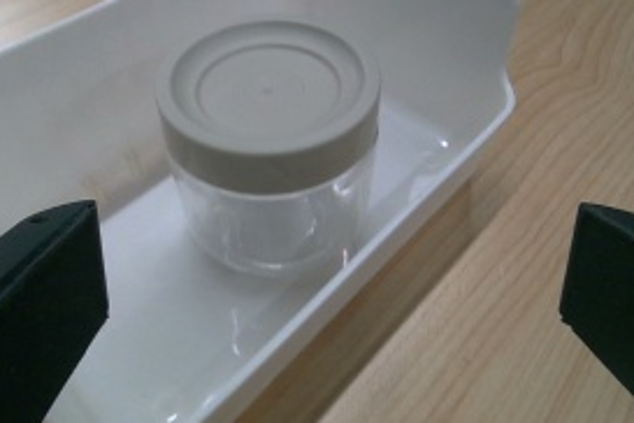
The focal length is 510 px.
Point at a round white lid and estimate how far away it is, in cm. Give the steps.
Position in the image: (268, 91)
Edges: (159, 106), (377, 106)
Apparent span = 377 - 159 = 218 px
Actual span ≈ 7.2 cm
Depth = focal length · actual span / apparent span = 510 · 7.2 / 218 = 16.8 cm
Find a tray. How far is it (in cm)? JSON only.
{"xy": [24, 133], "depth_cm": 20.8}
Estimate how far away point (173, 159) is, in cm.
17.5
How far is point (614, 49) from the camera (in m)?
0.334
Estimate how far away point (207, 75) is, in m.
0.184
